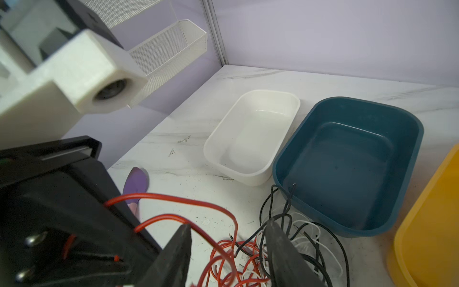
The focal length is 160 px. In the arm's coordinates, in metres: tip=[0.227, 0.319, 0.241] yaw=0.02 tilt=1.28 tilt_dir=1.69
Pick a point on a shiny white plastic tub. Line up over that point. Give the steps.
Shiny white plastic tub: pixel (243, 145)
Where the gripper would land: (270, 280)
Error right in the picture ≈ -0.018 m
Error up in the picture ≈ 0.260 m
Picture right, in the arm's axes = (cos(yaw), sin(yaw)) = (cos(0.02), sin(0.02)) = (1.000, 0.020)
Picture up, in the arm's axes = (-sin(yaw), cos(yaw)) = (-0.020, 1.000)
Move = error right × picture right + error up × picture up = -0.018 × (1.000, 0.020) + 0.260 × (-0.020, 1.000) = (-0.023, 0.260) m
New position = tip + move = (0.227, 0.319) + (-0.023, 0.260) = (0.204, 0.579) m
Distance to move = √((-0.023)² + 0.260²) = 0.261 m
Already lined up (within 0.02 m)? 0.261 ≥ 0.02, so no
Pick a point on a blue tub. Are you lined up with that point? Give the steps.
Blue tub: pixel (348, 156)
Where the gripper would land: (270, 280)
Error right in the picture ≈ 0.191 m
Error up in the picture ≈ 0.173 m
Picture right, in the arm's axes = (cos(yaw), sin(yaw)) = (cos(0.02), sin(0.02)) = (1.000, 0.020)
Picture up, in the arm's axes = (-sin(yaw), cos(yaw)) = (-0.020, 1.000)
Move = error right × picture right + error up × picture up = 0.191 × (1.000, 0.020) + 0.173 × (-0.020, 1.000) = (0.188, 0.177) m
New position = tip + move = (0.227, 0.319) + (0.188, 0.177) = (0.415, 0.496) m
Distance to move = √(0.188² + 0.177²) = 0.258 m
Lined up (within 0.02 m)? 0.258 ≥ 0.02, so no
